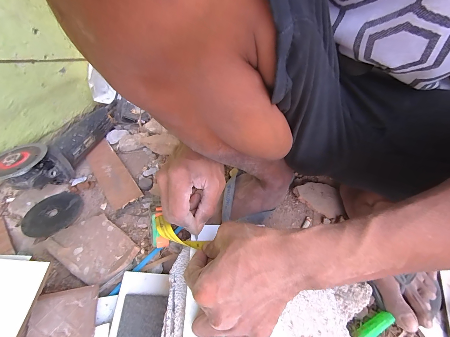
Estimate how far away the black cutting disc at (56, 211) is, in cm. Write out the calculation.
Endpoints: (21, 231), (82, 198)
Real size ≈ 12.8 cm
Apparent size = √((82 - 21)² + (231 - 198)²) = 69 px
Focal length ≈ 220 px
Depth = focal length × real size / apparent size = 220 × 12.8 / 69 = 40.8 cm
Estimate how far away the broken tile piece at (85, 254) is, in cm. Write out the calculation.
Endpoints: (63, 229), (112, 278)
Real size ≈ 11.3 cm
Apparent size = √((112 - 63)² + (278 - 229)²) = 69 px
Depth = focal length × real size / apparent size = 220 × 11.3 / 69 = 36.0 cm
